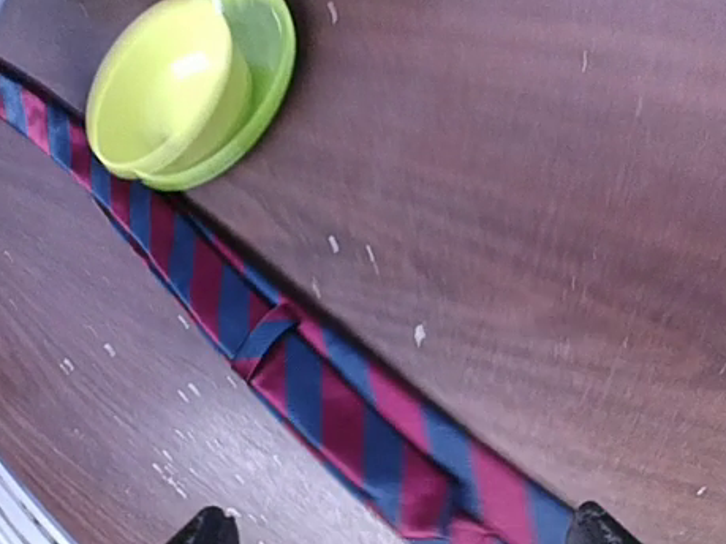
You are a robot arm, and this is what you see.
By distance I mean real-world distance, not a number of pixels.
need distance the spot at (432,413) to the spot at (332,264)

9.2 cm

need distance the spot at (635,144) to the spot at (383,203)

13.0 cm

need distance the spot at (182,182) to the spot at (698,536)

33.4 cm

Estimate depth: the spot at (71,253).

37.2 cm

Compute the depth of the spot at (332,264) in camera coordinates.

28.0 cm

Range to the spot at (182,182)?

31.2 cm

